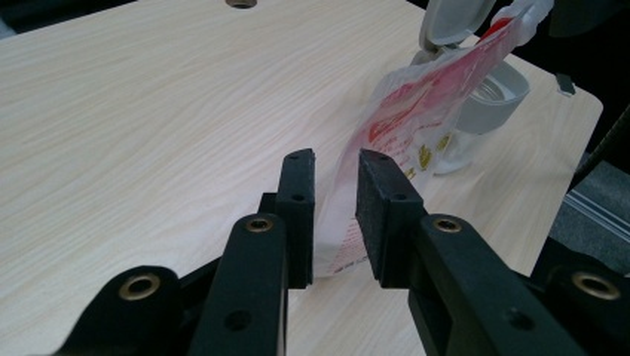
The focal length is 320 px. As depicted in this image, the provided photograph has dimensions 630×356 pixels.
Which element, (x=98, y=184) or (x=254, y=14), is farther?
(x=254, y=14)

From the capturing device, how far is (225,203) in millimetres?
288

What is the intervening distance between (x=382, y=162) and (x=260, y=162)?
0.231m

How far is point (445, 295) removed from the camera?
62mm

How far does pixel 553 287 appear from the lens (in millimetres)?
62

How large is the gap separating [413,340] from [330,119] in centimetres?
23.7

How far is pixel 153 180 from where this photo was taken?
29.2cm

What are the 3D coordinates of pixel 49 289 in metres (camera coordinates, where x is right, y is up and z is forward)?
(-0.189, -0.081, 0.229)

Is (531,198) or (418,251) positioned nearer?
(418,251)

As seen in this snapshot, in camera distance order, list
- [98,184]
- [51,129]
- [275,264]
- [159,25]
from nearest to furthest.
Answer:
[275,264], [98,184], [51,129], [159,25]

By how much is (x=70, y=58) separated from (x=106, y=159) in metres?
0.169

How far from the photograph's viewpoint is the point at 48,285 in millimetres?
230

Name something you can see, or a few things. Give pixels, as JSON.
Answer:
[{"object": "pouch", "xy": [404, 134]}]

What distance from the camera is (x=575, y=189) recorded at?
1214 mm

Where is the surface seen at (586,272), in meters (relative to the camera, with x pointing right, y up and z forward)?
(0.053, -0.018, 0.062)

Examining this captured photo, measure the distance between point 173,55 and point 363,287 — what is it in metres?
0.353

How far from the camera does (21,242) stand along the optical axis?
0.804ft

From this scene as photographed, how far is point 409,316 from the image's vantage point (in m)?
0.252
